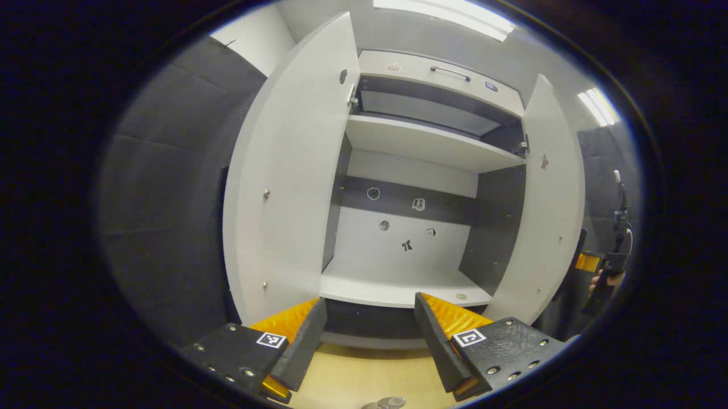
- Please determine how far apart the cabinet located at x=410, y=170 and the point at x=374, y=143 are.
- about 18.1 centimetres
- Looking at this photo, is the cabinet located at x=410, y=170 farther from the camera than the point at x=289, y=104? (Y/N)
- Y
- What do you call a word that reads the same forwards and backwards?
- A palindrome
- The point at x=374, y=143 and the point at x=392, y=124: which of them is farther from the lens?
- the point at x=374, y=143
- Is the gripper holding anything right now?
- No, nothing
- Camera-to-point at x=293, y=104 range?
- about 14.4 centimetres
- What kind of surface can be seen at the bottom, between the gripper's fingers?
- It is a pale yellowish, wood-like surface.
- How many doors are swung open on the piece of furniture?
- There are two open doors.
